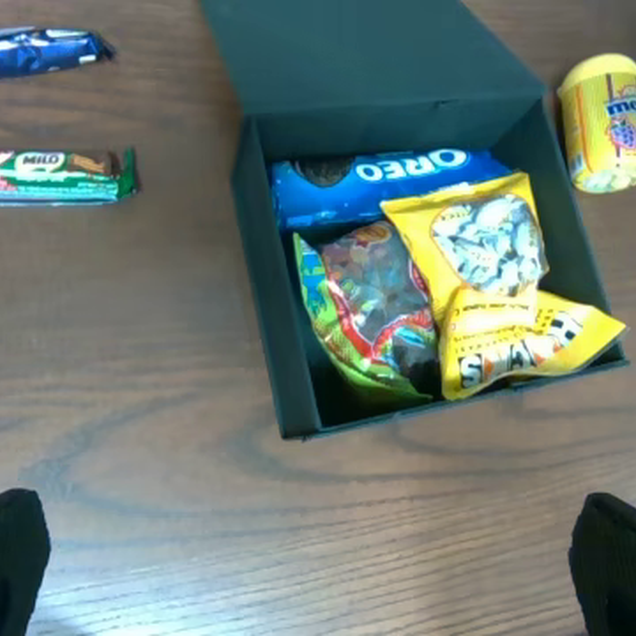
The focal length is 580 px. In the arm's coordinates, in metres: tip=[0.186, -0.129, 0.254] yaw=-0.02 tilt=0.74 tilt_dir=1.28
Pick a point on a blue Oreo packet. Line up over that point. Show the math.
Blue Oreo packet: pixel (391, 170)
Spot straight below the gripper: (197, 479)
Offset right in the image ~ 0.109 m
Offset up in the image ~ 0.193 m
Image right, in the arm's axes = (cos(yaw), sin(yaw)) = (cos(-0.02), sin(-0.02)) = (1.000, -0.020)
Image up, in the arm's axes = (-sin(yaw), cos(yaw)) = (0.020, 1.000)
Move = offset right * image right + offset up * image up = 0.109 * (1.000, -0.020) + 0.193 * (0.020, 1.000) = (0.113, 0.191) m
New position = tip + move = (0.186, -0.129) + (0.113, 0.191) = (0.299, 0.062) m
Length of the move = sqrt(0.113**2 + 0.191**2) = 0.222 m
Lined up already (within 0.02 m)? 0.222 >= 0.02, so no
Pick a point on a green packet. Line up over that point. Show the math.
Green packet: pixel (363, 302)
Spot straight below the gripper: (197, 479)
Offset right in the image ~ 0.093 m
Offset up in the image ~ 0.107 m
Image right, in the arm's axes = (cos(yaw), sin(yaw)) = (cos(-0.02), sin(-0.02)) = (1.000, -0.020)
Image up, in the arm's axes = (-sin(yaw), cos(yaw)) = (0.020, 1.000)
Move = offset right * image right + offset up * image up = 0.093 * (1.000, -0.020) + 0.107 * (0.020, 1.000) = (0.095, 0.105) m
New position = tip + move = (0.186, -0.129) + (0.095, 0.105) = (0.281, -0.024) m
Length of the move = sqrt(0.095**2 + 0.105**2) = 0.142 m
Lined up already (within 0.02 m)? 0.142 >= 0.02, so no
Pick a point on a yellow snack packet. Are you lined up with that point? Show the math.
Yellow snack packet: pixel (495, 283)
Spot straight below the gripper: (197, 479)
Offset right in the image ~ 0.170 m
Offset up in the image ~ 0.118 m
Image right, in the arm's axes = (cos(yaw), sin(yaw)) = (cos(-0.02), sin(-0.02)) = (1.000, -0.020)
Image up, in the arm's axes = (-sin(yaw), cos(yaw)) = (0.020, 1.000)
Move = offset right * image right + offset up * image up = 0.170 * (1.000, -0.020) + 0.118 * (0.020, 1.000) = (0.172, 0.115) m
New position = tip + move = (0.186, -0.129) + (0.172, 0.115) = (0.358, -0.014) m
Length of the move = sqrt(0.172**2 + 0.115**2) = 0.207 m
Lined up (within 0.02 m)? 0.207 >= 0.02, so no
